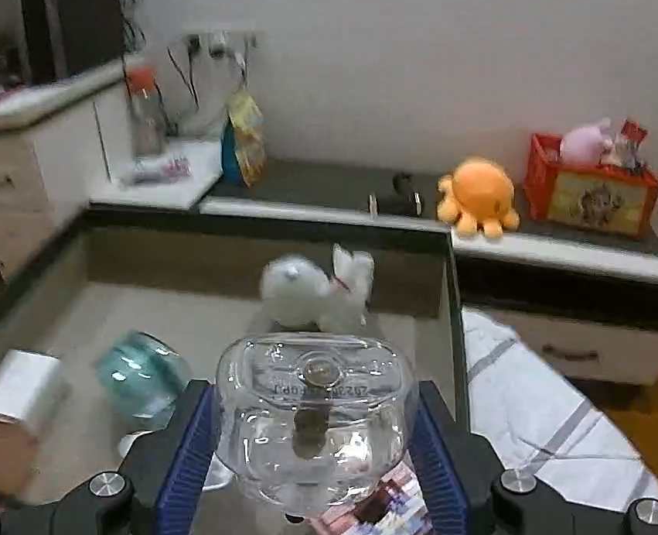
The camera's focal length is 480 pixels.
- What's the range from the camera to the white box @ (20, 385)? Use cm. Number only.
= 22.6
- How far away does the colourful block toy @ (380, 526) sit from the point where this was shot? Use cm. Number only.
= 17.2
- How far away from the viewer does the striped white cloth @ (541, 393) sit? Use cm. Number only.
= 25.9
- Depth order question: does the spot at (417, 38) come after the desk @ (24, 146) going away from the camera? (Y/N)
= Y
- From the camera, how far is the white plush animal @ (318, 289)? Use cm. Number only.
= 28.0
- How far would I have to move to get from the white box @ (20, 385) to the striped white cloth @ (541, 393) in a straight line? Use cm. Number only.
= 30.6
